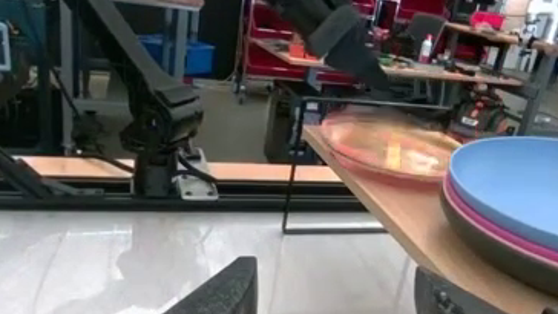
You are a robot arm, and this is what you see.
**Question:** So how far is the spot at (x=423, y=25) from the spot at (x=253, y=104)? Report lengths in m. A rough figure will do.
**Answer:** They're about 1.4 meters apart.

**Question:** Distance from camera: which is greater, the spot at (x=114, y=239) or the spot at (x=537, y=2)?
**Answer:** Looks like the spot at (x=537, y=2).

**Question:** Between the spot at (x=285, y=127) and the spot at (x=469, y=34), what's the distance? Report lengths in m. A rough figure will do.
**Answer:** Approximately 1.6 meters.

